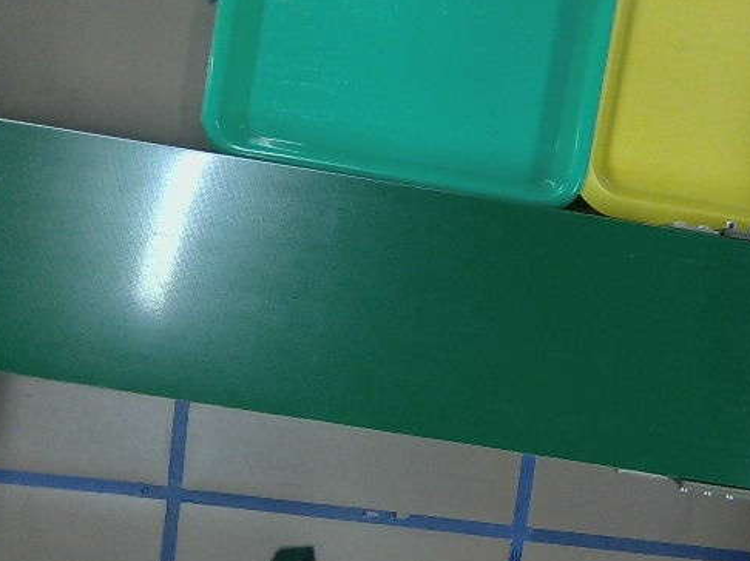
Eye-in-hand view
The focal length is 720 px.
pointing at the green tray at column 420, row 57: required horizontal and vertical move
left by 5.1 centimetres, then up by 18.5 centimetres
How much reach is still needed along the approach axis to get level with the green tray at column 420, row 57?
approx. 34.6 centimetres
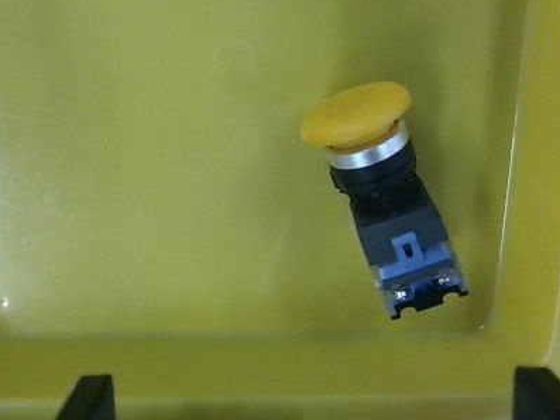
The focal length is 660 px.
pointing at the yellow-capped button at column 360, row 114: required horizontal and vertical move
right by 2.0 centimetres, then up by 6.3 centimetres
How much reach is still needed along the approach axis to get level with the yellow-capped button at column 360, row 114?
approx. 5.9 centimetres
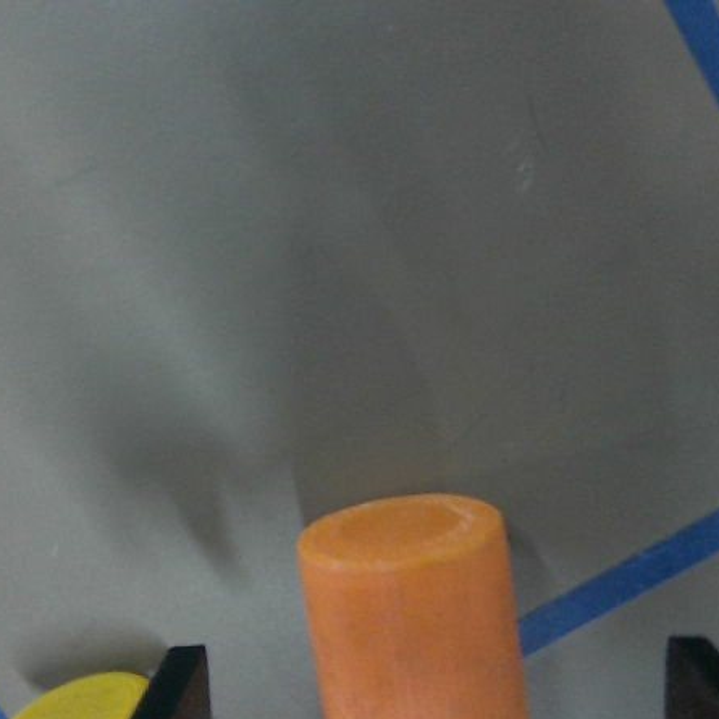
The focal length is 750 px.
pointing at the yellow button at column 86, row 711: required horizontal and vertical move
left by 8.1 centimetres, then down by 2.1 centimetres
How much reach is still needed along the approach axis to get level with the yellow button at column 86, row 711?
approx. 1.6 centimetres
